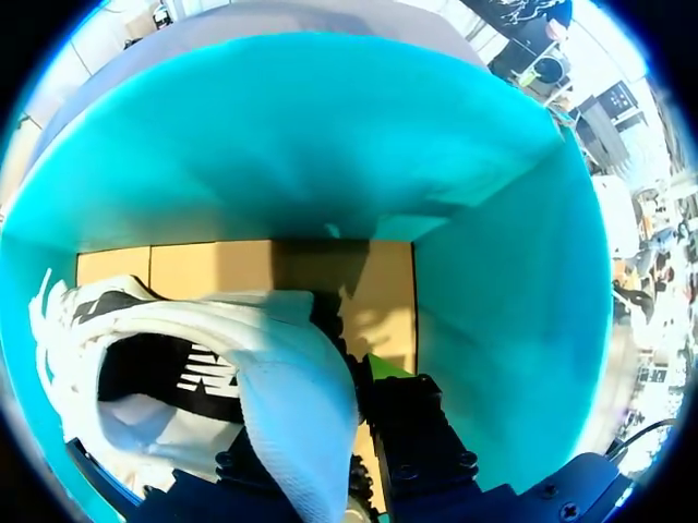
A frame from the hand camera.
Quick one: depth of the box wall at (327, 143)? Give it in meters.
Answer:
0.058 m.
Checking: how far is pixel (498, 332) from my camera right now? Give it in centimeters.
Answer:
7.9 cm.
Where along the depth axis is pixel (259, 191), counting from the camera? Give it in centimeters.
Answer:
8.4 cm.
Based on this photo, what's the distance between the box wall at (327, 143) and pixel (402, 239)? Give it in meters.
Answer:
0.112 m.
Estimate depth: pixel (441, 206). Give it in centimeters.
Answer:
10.1 cm.
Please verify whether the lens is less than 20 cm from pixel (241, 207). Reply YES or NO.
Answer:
YES.
